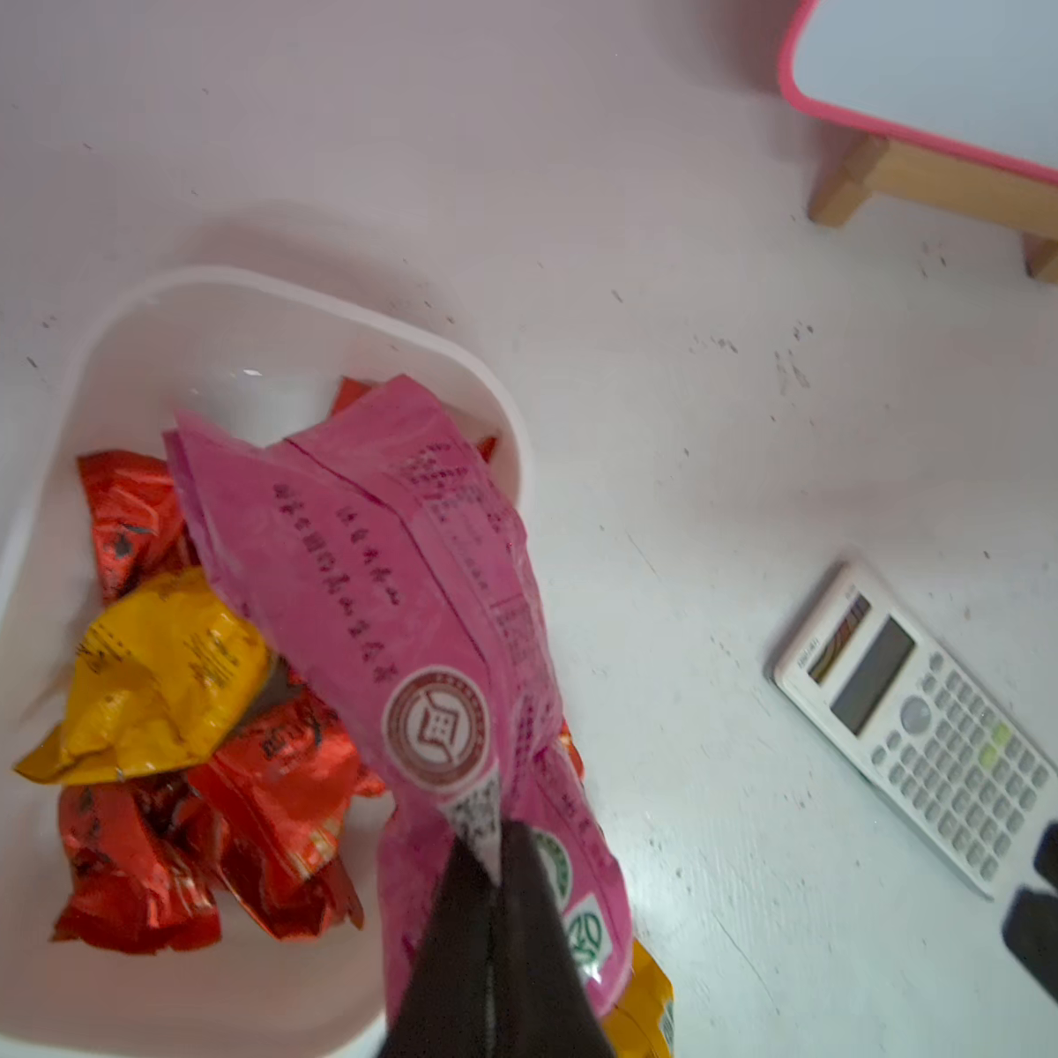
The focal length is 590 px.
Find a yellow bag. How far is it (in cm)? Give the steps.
Position in the image: (160, 687)
Opposite edges: (88, 629), (207, 758)
Apparent size = √((207 − 88)² + (758 − 629)²) = 176 px
True size ≈ 6.2 cm
Distance = focal length × true size / apparent size = 590 × 6.2 / 176 = 20.8 cm
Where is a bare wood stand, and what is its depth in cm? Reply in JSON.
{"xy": [992, 198], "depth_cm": 29.1}
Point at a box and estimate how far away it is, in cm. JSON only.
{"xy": [4, 597], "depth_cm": 18.2}
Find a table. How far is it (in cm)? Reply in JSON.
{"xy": [690, 412], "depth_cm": 30.8}
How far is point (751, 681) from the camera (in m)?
0.30
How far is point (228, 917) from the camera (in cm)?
23.4
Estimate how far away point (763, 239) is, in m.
0.32
